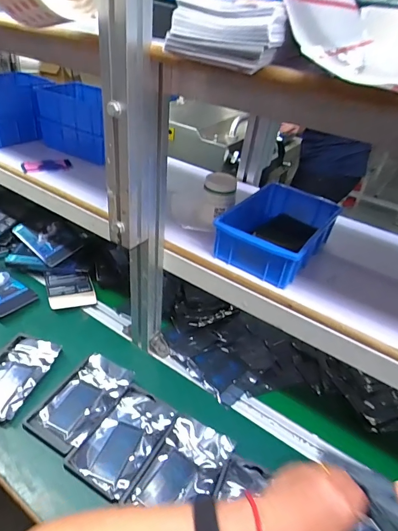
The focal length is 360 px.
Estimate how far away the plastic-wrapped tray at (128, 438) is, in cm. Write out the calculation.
Edge pixels: (157, 399), (90, 487)
True size ≈ 16.8 cm
Size in the image = √((157 − 90)² + (487 − 399)²) = 111 px
Depth = focal length × true size ÷ size in the image = 360 × 16.8 ÷ 111 = 54.5 cm
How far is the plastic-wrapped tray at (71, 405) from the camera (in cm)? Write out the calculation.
Edge pixels: (119, 365), (42, 442)
True size ≈ 18.1 cm
Size in the image = √((119 − 42)² + (442 − 365)²) = 109 px
Depth = focal length × true size ÷ size in the image = 360 × 18.1 ÷ 109 = 59.8 cm
